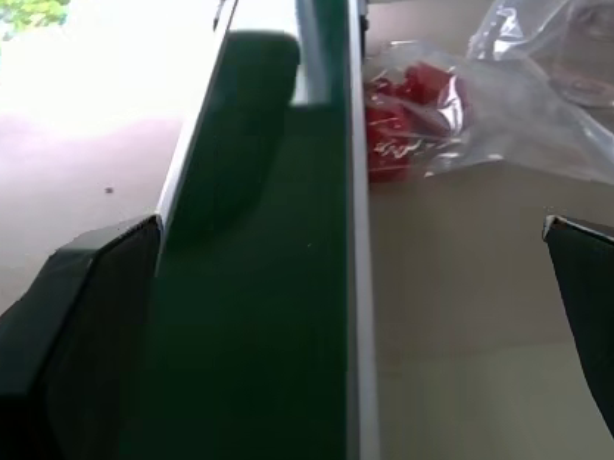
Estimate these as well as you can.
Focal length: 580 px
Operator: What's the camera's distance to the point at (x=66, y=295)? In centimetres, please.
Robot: approx. 6.9cm
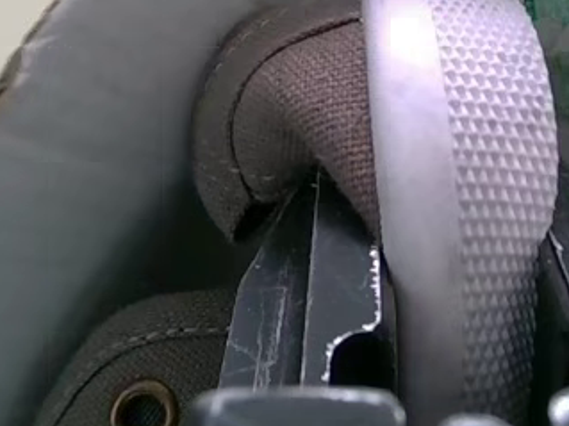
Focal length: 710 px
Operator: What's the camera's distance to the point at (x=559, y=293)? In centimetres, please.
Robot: approx. 6.1cm
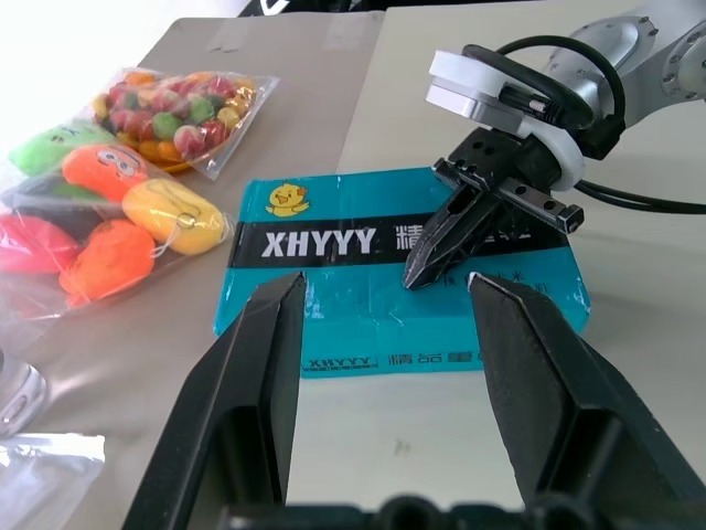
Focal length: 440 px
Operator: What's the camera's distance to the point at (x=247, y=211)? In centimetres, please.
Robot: approx. 31.3cm
